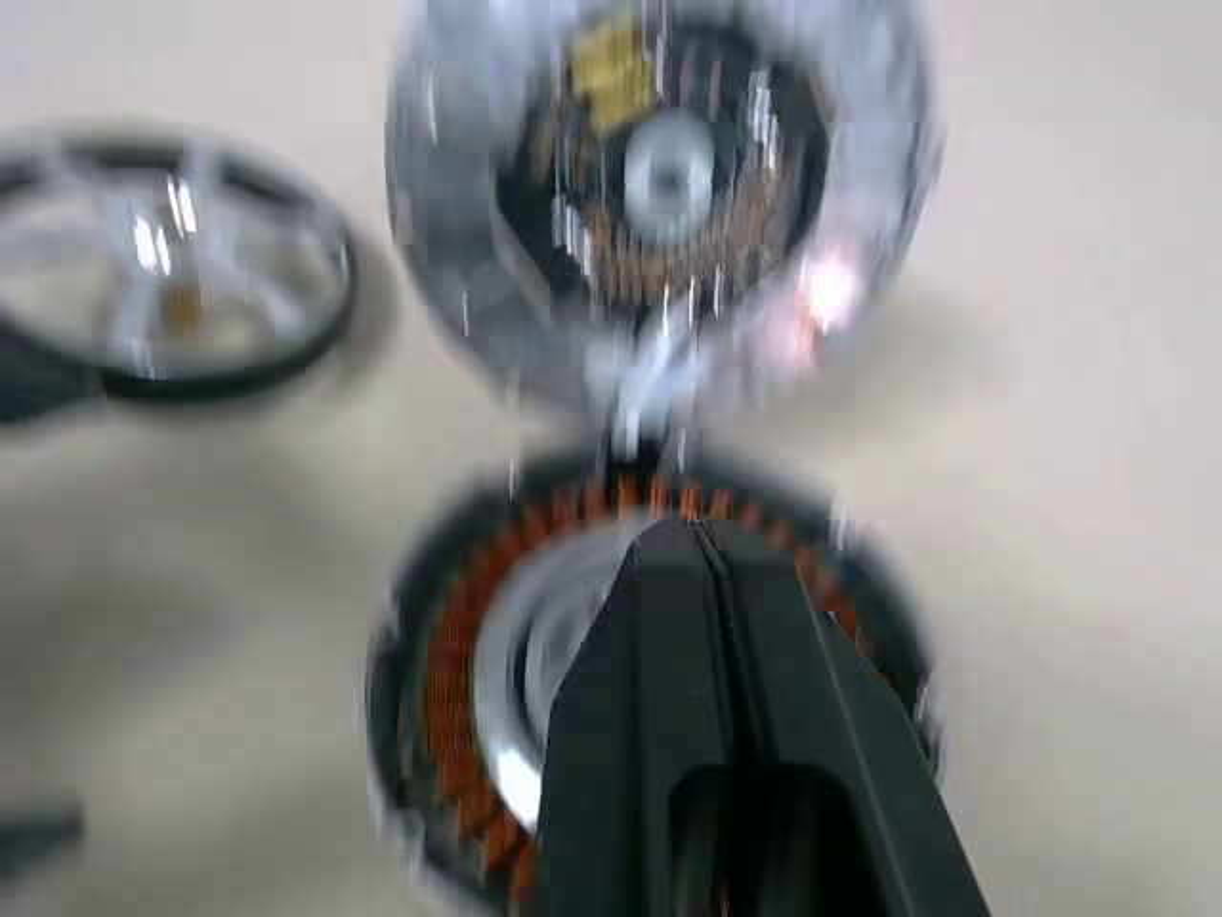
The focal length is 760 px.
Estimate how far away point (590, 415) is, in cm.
14.7
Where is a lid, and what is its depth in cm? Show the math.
Pixel: (652, 201)
Edges: (394, 225), (913, 225)
Span in the image = 913 - 394 = 519 px
Actual span ≈ 9.3 cm
Distance from the camera = focal length · actual span / span in the image = 760 · 9.3 / 519 = 13.6 cm
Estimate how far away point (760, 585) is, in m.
0.07
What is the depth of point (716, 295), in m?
0.14
